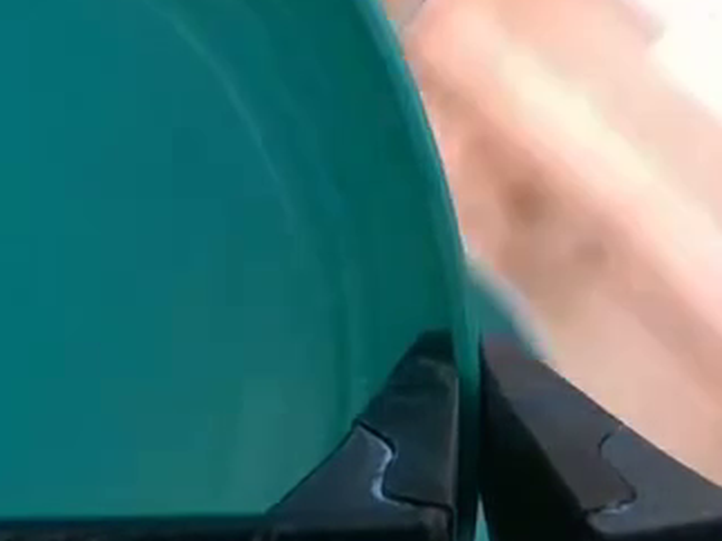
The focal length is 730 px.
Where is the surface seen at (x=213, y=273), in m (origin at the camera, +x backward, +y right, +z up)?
(-0.150, -0.029, 0.000)

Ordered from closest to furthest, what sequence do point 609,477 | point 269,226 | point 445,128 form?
point 609,477 → point 269,226 → point 445,128

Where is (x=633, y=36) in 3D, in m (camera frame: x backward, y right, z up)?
(-0.353, 0.138, 0.118)

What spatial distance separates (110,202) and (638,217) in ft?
0.81

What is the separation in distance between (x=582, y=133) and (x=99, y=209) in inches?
10.04

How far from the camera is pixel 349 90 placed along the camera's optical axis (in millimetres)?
125

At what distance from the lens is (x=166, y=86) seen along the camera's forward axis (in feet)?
0.48

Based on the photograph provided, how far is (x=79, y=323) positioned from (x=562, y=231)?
23.2 cm

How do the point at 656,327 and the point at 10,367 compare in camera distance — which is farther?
the point at 656,327

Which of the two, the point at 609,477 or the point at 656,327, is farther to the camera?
the point at 656,327

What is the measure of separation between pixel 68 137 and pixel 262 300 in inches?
2.13

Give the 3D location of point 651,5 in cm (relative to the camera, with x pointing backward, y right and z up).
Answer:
(-35.6, 14.9, 13.6)

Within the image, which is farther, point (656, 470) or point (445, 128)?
point (445, 128)

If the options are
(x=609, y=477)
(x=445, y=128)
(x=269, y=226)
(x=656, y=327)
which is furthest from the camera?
(x=445, y=128)

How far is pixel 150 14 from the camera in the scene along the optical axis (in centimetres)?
14.4

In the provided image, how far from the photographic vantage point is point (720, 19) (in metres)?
0.34

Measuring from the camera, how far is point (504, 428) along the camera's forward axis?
0.08 metres

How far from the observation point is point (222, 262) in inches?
5.85

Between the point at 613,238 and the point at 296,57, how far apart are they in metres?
0.23

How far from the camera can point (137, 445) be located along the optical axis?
0.527ft

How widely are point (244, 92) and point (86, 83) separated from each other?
1.43 inches

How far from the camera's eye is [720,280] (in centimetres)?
30.7

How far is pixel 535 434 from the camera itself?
72 millimetres
